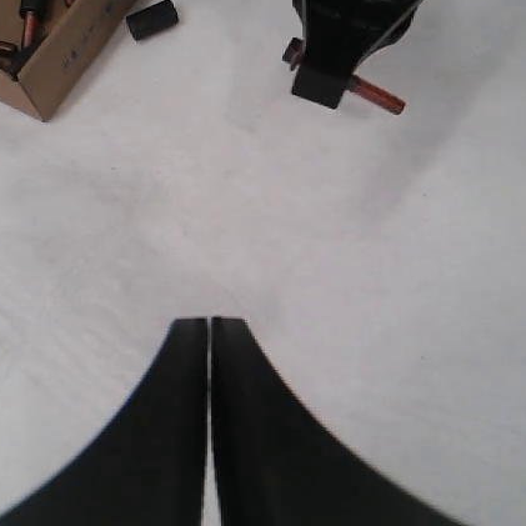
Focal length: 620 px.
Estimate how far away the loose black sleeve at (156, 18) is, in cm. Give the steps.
Actual size ≈ 3.5 cm
Edges: (129, 31), (176, 10)
Apparent size = sqrt((176 - 129)^2 + (31 - 10)^2) = 51 px
Distance = focal length * actual size / apparent size = 620 * 3.5 / 51 = 42.5 cm
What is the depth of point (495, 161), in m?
0.375
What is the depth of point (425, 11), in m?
0.421
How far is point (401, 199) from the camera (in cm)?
37.1
